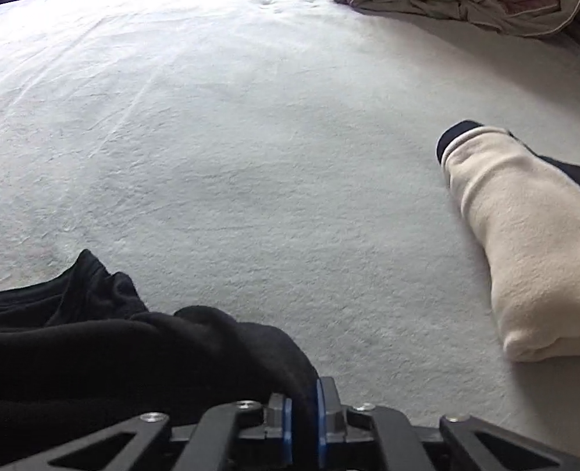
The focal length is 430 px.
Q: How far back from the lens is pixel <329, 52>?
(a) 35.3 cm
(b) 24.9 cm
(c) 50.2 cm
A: c
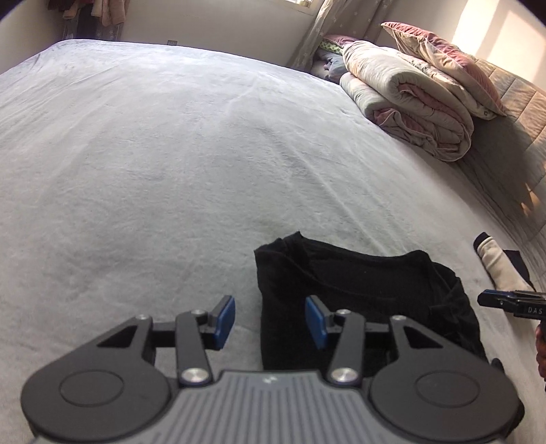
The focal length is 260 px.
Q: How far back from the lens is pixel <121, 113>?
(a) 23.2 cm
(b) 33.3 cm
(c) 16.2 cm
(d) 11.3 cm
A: b
